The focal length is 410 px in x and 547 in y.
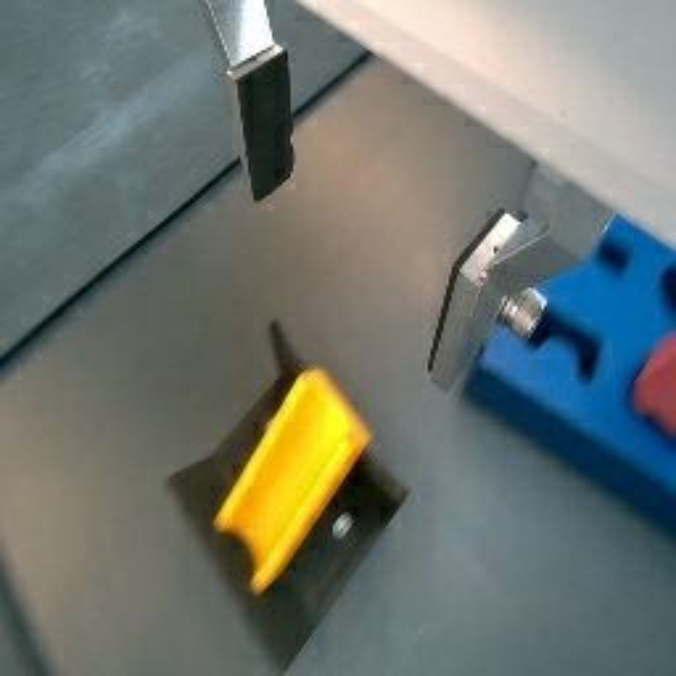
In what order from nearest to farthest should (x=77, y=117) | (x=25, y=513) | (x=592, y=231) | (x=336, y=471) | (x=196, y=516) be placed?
1. (x=592, y=231)
2. (x=336, y=471)
3. (x=196, y=516)
4. (x=25, y=513)
5. (x=77, y=117)

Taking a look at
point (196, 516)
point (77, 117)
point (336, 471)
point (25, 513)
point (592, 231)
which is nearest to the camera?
point (592, 231)

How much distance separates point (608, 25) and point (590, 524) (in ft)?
1.056

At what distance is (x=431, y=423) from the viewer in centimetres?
33.0

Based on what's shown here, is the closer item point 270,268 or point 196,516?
point 196,516

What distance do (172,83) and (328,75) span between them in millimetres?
163

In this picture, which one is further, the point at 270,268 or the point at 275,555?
the point at 270,268

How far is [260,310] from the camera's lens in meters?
0.362

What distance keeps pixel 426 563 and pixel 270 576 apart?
4.44 inches

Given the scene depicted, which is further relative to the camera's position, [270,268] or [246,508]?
[270,268]

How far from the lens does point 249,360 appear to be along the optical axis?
0.346m

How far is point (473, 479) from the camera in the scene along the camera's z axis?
31.5cm

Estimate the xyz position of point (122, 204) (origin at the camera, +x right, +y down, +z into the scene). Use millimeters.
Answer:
(-186, -90, 367)

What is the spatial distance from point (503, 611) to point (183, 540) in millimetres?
231

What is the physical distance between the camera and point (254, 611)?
9.99 inches

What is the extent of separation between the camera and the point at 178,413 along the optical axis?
33.1 centimetres

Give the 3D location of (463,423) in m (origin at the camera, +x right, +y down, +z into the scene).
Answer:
(0.106, 0.052, 0.329)

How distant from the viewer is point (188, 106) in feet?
1.257

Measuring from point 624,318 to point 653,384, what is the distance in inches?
2.16

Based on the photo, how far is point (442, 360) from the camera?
13.0 cm

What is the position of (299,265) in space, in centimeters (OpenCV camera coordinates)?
(-2.8, -5.0, 37.7)

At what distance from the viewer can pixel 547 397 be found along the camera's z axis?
0.284 meters

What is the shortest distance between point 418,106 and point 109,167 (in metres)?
0.310
